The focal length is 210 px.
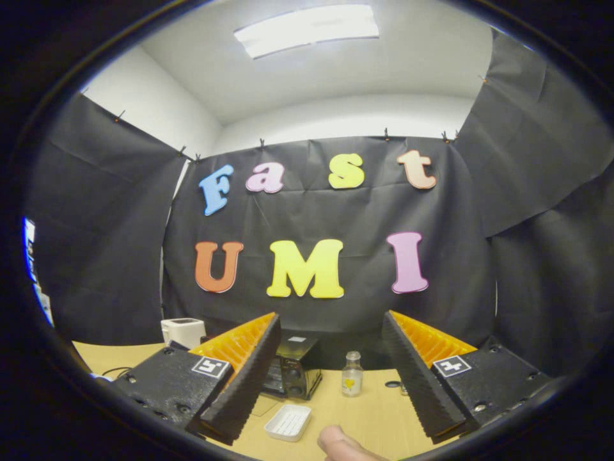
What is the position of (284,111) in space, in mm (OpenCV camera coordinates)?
(-287, -1489, 1901)

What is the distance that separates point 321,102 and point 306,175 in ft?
4.766

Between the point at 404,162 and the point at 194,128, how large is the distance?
2133 millimetres

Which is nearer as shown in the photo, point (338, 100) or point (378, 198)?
point (378, 198)

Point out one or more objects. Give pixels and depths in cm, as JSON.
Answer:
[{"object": "oven", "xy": [291, 368], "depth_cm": 40.6}]

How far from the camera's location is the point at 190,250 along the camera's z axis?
1024mm

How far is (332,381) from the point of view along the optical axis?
0.570 m

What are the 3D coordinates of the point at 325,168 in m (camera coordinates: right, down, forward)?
(0.096, -0.395, 1.090)

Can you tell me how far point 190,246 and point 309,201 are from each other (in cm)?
72.8

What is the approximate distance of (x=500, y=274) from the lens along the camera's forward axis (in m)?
0.565

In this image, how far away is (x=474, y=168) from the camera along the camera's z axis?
2.521 ft

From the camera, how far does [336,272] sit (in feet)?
2.866

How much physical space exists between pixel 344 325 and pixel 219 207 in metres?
0.955

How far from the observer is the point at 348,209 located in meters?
0.965

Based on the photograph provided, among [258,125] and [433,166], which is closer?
[433,166]

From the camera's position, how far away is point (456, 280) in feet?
2.330

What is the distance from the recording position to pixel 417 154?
982mm
